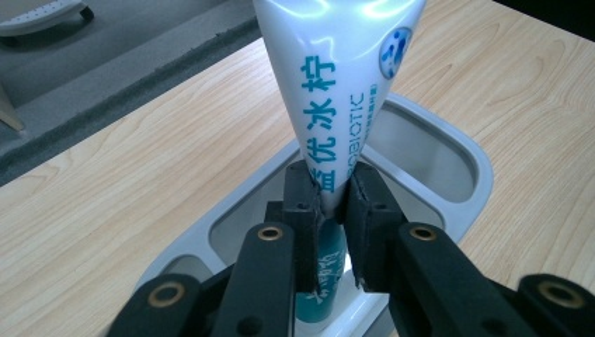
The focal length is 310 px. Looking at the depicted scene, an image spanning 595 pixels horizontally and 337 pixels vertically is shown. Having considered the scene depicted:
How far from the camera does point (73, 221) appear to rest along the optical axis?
249 mm

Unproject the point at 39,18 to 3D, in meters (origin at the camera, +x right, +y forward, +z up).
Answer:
(-1.109, 1.302, 0.644)

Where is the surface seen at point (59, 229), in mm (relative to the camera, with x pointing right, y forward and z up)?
(-193, 245, -49)

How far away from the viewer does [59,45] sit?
1379 mm

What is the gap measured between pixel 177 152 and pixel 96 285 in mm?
122

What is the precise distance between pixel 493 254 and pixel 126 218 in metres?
0.28

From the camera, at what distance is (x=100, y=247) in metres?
0.24

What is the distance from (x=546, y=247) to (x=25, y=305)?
1.232ft

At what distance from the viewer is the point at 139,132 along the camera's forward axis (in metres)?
0.29

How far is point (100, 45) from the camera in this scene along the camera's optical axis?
4.473 feet

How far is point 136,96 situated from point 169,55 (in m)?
0.24

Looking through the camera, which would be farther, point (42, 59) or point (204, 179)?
point (42, 59)

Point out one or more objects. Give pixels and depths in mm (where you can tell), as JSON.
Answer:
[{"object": "white two-compartment holder", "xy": [449, 153], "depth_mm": 143}, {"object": "white toothpaste tube", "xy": [337, 90]}]

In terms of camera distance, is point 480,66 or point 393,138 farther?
point 480,66

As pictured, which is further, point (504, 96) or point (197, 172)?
point (504, 96)

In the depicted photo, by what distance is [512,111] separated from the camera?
282 millimetres

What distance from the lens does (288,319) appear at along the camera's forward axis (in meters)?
0.05

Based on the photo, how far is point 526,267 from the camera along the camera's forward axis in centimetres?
21.1
